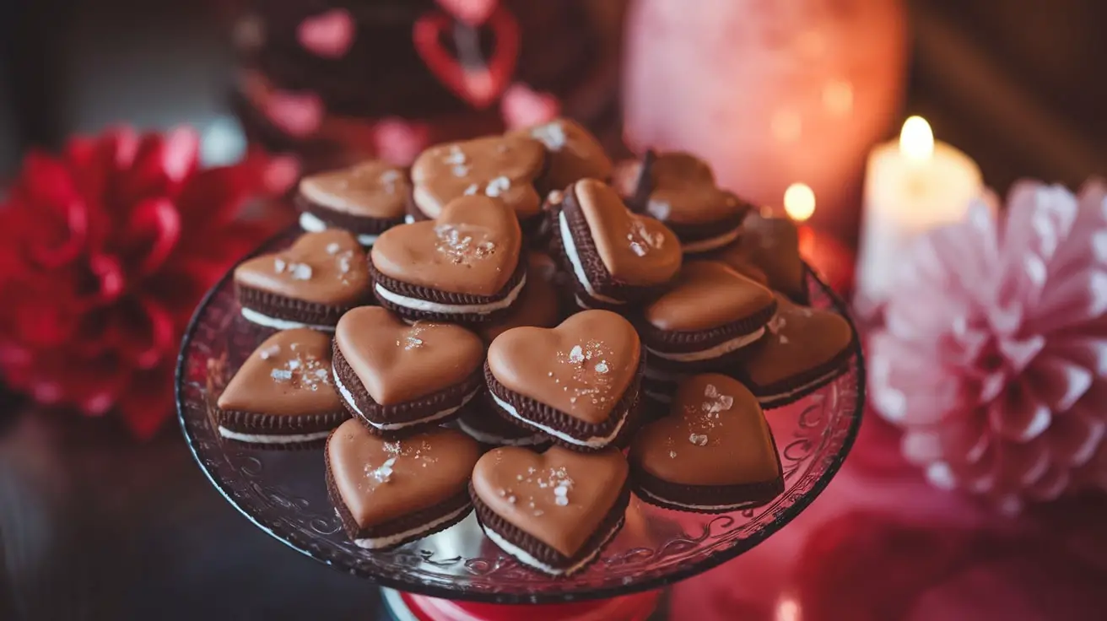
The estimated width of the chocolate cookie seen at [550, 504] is 5.0 centimeters.
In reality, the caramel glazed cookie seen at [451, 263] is 5.5 centimeters wide.
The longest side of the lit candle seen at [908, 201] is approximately 9.4 centimeters.
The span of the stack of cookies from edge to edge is 21.5 centimeters.
